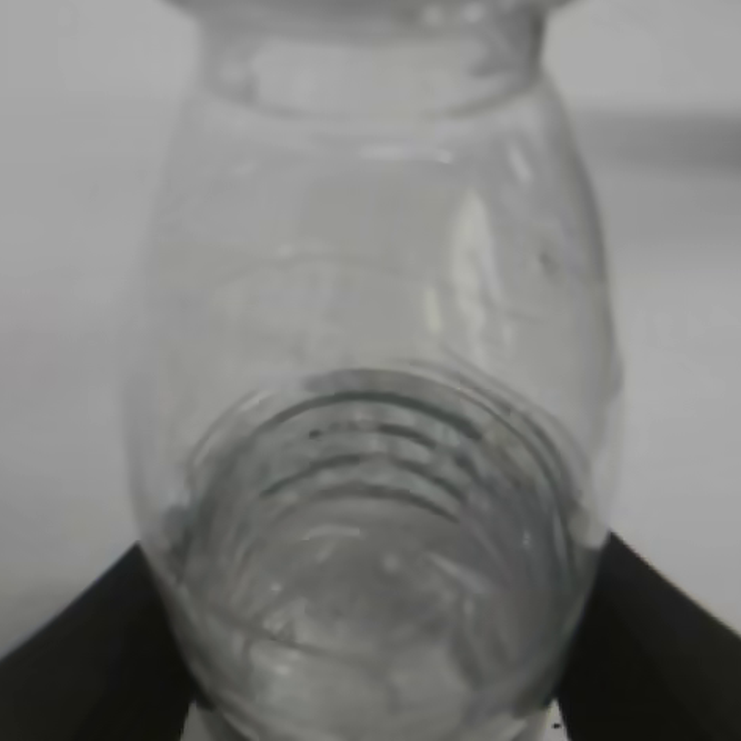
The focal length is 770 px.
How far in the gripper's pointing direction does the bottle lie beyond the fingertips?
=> about 12.6 cm
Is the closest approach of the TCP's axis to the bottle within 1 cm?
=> no
